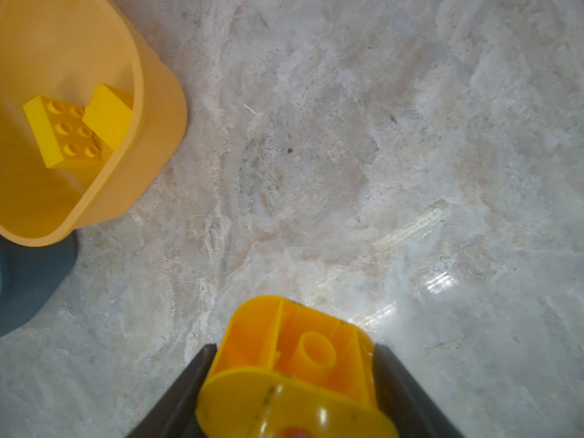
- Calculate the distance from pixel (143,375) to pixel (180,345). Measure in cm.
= 6
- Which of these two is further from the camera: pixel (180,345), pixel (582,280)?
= pixel (180,345)
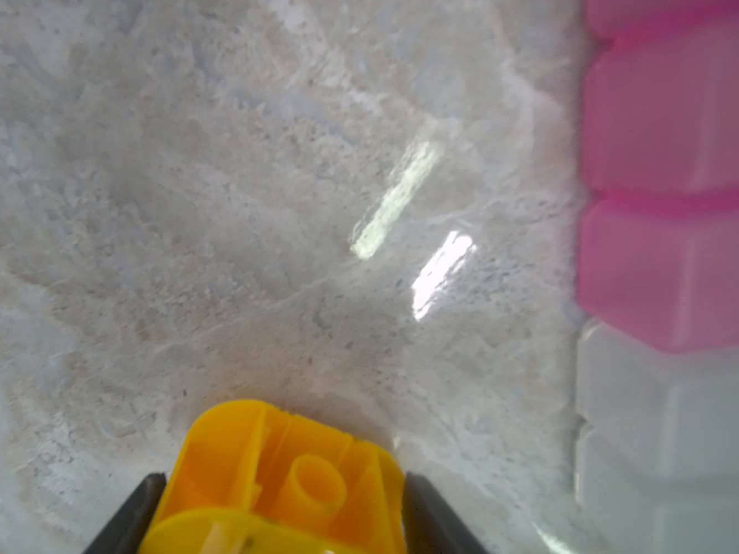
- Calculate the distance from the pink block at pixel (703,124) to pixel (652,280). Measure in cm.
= 3
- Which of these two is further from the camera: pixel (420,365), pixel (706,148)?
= pixel (420,365)
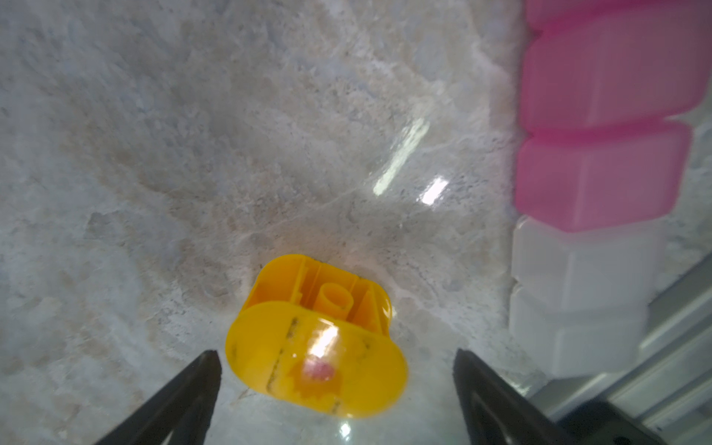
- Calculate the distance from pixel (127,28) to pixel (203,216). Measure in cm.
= 6
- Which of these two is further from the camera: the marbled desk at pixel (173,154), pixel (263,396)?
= pixel (263,396)
